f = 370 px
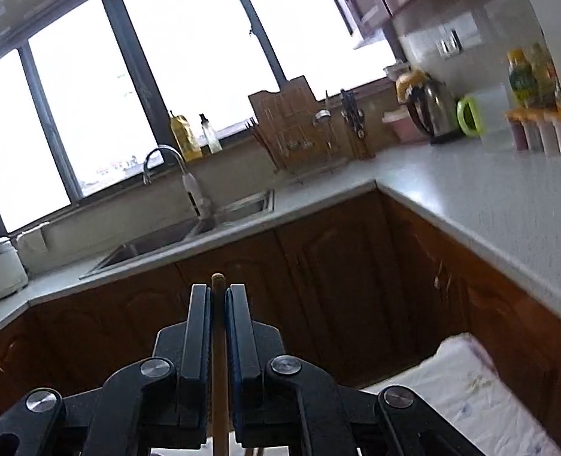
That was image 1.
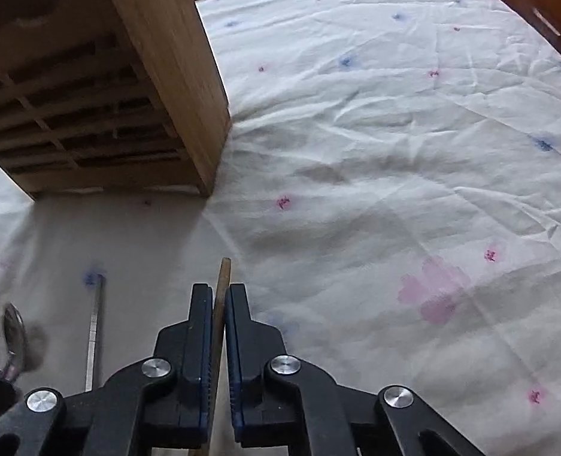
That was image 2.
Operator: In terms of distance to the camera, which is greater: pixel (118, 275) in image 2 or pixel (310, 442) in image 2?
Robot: Pixel (118, 275) in image 2
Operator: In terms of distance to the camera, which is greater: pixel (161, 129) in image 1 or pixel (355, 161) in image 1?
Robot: Pixel (161, 129) in image 1
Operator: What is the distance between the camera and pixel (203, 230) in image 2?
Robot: About 0.6 feet
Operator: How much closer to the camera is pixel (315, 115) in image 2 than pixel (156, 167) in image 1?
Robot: 5.0 feet
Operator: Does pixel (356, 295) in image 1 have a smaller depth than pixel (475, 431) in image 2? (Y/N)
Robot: N
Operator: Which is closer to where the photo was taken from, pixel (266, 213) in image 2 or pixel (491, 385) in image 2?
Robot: Pixel (491, 385) in image 2
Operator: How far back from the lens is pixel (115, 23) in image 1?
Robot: About 5.4 feet
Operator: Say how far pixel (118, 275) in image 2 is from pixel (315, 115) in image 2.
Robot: About 0.4 feet
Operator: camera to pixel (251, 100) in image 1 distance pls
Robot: About 5.1 feet
